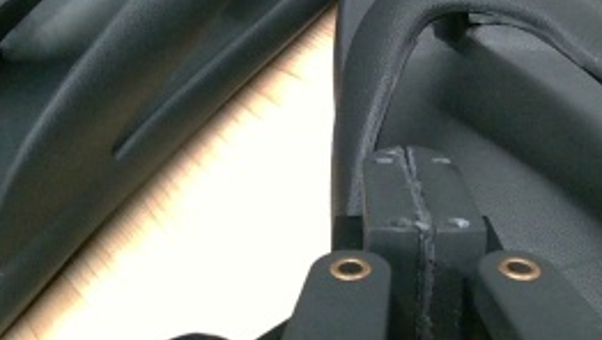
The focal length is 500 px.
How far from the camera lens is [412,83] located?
177 mm

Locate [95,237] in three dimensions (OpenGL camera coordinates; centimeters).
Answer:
(-7.8, -2.6, -20.4)

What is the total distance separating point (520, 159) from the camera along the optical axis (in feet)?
0.498

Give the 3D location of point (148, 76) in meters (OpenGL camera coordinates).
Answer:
(-0.049, 0.031, -0.171)

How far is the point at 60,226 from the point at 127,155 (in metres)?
0.032

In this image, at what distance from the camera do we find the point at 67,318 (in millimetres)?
194

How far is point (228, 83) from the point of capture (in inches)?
7.59

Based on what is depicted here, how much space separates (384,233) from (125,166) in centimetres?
13.0

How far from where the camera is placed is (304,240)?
173 mm

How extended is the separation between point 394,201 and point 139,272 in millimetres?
133

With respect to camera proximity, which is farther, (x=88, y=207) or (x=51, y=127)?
(x=88, y=207)

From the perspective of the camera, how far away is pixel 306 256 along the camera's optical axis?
0.558ft

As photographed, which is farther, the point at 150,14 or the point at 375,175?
the point at 150,14

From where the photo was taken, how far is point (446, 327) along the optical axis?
0.079 m

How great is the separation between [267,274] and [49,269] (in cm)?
7.8

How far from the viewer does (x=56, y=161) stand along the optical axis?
16.9 cm

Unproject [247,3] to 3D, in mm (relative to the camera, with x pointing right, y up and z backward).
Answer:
(-20, 65, -197)

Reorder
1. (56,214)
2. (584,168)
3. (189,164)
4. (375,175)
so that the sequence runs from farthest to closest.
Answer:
(189,164) > (56,214) > (584,168) > (375,175)

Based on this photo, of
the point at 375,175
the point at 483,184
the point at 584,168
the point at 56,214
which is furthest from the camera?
the point at 56,214

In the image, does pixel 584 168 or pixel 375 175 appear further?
pixel 584 168

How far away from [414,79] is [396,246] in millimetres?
113

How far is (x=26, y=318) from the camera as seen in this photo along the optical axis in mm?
200

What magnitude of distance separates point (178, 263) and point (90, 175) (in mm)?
42
